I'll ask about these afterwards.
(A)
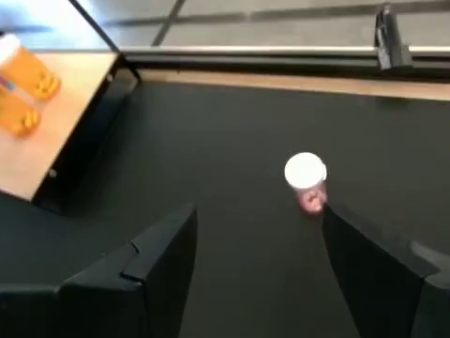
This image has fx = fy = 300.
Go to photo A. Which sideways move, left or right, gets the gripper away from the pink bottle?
Left.
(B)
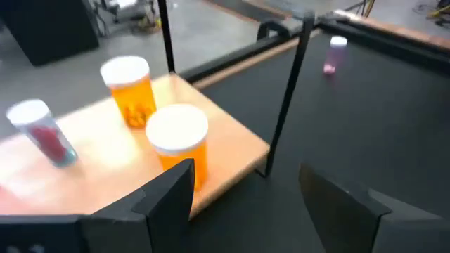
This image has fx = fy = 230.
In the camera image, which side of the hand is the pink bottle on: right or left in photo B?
Right.
